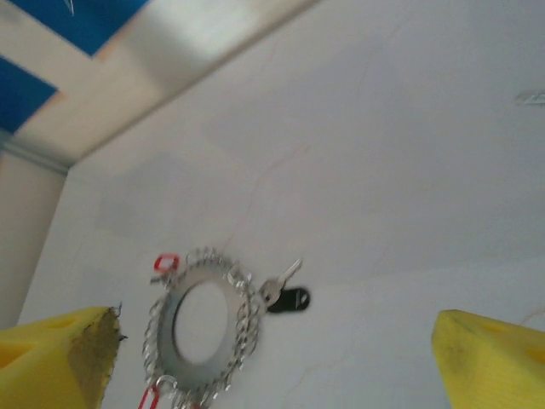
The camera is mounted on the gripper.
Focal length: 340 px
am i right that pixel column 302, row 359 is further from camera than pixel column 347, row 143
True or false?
False
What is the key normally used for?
Opening a lock
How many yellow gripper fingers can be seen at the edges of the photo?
Two
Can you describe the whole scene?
A pale, whitish surface is seen from above, with yellow gripper fingers at the lower left and lower right. Toward the lower left lies a grey ring surrounded by a silver chain with some red pieces, and beside it is a key with a black tag. A light panel with blue patches runs along the upper left.
